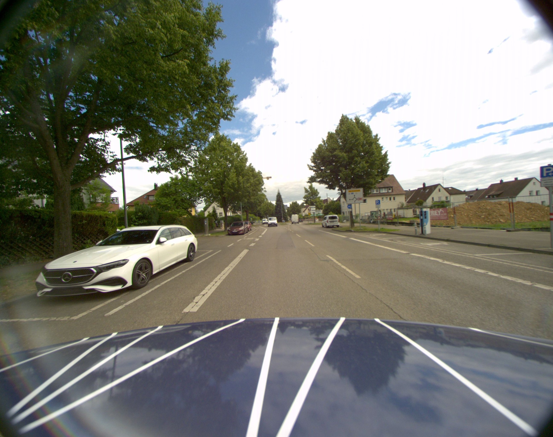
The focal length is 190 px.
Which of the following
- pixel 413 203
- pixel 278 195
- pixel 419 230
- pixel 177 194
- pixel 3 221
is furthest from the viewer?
pixel 278 195

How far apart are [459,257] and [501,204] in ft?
98.6

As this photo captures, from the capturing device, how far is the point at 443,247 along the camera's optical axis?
9.18 meters

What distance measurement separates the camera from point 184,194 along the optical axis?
21101mm

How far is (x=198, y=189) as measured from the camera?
22851 mm

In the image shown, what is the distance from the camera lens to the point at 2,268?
7.13 metres

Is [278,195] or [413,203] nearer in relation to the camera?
[413,203]

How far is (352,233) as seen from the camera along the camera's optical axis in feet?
58.1

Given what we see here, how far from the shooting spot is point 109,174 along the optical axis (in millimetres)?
8070

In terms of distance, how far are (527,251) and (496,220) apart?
23.5 meters

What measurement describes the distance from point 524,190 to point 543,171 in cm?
7045

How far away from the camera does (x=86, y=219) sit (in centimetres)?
1024

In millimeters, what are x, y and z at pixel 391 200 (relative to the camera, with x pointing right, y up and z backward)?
(30533, 5518, -52192)

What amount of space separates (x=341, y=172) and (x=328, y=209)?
44.5 metres

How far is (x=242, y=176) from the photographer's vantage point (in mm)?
24363

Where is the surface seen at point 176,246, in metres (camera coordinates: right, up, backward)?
(-3.44, -0.86, -6.57)

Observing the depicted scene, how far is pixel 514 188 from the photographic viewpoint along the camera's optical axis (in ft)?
172

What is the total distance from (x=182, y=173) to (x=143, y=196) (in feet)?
154

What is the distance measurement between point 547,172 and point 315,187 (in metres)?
39.1

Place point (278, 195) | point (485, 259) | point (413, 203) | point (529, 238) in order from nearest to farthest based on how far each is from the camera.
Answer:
point (485, 259) → point (529, 238) → point (413, 203) → point (278, 195)

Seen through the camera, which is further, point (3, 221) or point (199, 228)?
point (199, 228)

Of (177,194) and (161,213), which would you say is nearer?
(161,213)

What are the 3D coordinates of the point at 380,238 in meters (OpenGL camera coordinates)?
(6.98, -1.22, -13.24)
